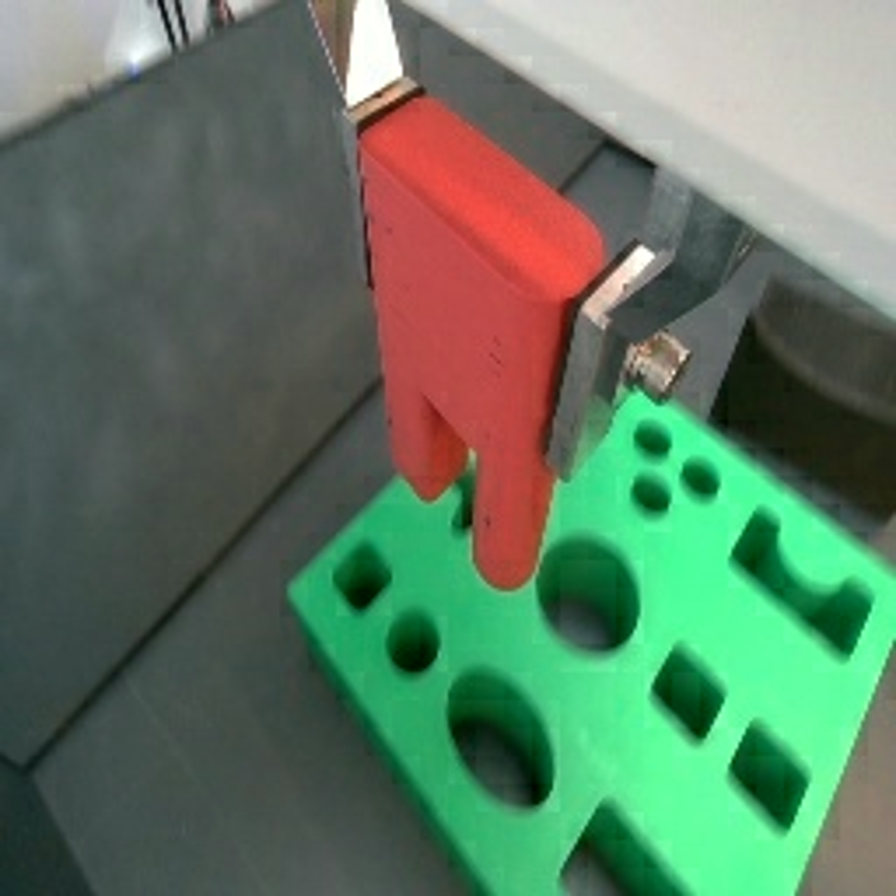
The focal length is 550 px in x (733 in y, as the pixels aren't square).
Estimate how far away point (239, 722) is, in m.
0.301
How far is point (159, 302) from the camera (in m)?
0.334
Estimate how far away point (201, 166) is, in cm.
35.2
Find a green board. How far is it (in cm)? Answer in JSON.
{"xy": [708, 638], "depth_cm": 26.7}
